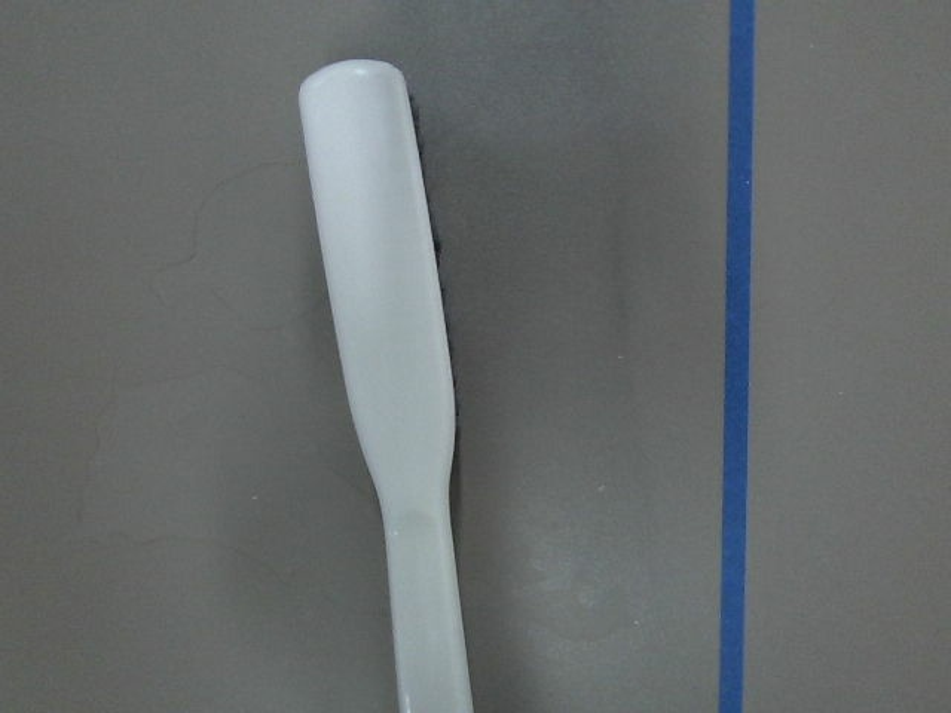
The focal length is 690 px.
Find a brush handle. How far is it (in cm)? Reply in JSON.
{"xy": [421, 560], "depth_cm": 25.3}
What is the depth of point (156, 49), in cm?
29.1
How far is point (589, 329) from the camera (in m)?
0.289
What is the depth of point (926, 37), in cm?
27.5
